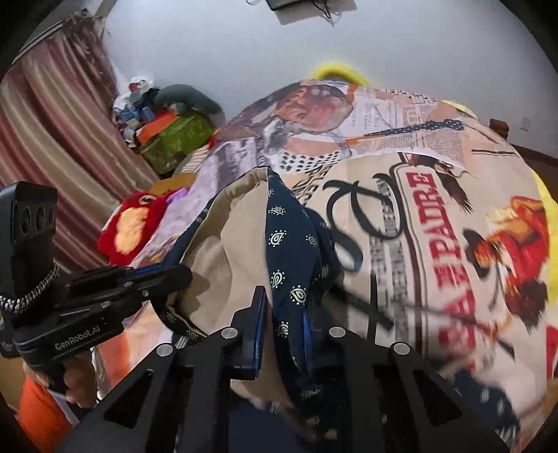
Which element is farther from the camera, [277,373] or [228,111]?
[228,111]

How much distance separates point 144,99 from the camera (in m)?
1.035

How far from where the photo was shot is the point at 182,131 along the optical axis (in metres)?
1.281

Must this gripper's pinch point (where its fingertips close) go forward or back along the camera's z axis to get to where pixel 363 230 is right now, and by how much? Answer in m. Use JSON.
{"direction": "forward", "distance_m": 0.067}

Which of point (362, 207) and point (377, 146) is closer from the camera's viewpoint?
point (362, 207)

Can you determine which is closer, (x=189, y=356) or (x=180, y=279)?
(x=189, y=356)

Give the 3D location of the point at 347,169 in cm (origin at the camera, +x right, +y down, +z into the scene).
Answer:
(9.1, -8.9, 27.6)

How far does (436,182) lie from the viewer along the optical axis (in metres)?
0.204

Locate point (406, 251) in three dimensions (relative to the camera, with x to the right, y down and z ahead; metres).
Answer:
(0.112, 0.016, 0.167)

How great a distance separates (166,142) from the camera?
3.965ft

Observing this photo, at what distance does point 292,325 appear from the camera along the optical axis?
94mm

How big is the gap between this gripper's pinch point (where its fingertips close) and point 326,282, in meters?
0.036

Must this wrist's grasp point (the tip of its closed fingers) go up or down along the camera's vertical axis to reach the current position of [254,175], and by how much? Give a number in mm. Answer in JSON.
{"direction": "up", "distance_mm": 101}

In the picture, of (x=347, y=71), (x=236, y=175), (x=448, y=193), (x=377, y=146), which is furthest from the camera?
(x=347, y=71)

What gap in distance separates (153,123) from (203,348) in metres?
1.541

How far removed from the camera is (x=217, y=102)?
1327 mm

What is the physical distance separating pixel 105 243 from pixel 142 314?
14.61 inches

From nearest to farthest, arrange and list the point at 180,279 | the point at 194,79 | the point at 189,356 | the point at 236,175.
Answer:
the point at 189,356 < the point at 180,279 < the point at 236,175 < the point at 194,79

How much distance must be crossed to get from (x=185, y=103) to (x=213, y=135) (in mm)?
999

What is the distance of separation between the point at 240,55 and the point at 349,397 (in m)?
1.505

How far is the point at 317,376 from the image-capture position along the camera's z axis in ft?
0.205

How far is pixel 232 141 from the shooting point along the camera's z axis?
19.40 inches

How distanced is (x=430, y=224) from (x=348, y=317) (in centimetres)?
12.2

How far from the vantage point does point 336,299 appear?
179 mm

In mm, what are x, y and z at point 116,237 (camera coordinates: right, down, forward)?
(-491, 10, 497)

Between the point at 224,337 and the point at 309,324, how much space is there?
0.036 meters

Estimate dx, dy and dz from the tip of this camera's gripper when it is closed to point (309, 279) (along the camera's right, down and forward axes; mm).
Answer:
(14, -12, -14)
